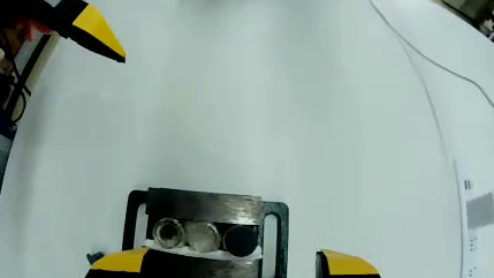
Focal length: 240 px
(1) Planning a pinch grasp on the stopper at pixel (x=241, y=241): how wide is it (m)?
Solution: Roughly 0.020 m.
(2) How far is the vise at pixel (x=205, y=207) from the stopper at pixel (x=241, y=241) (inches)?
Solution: Roughly 1.5 in.
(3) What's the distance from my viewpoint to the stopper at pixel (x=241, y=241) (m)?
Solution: Roughly 0.130 m.
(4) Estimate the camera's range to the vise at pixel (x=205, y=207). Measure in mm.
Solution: Roughly 158 mm.
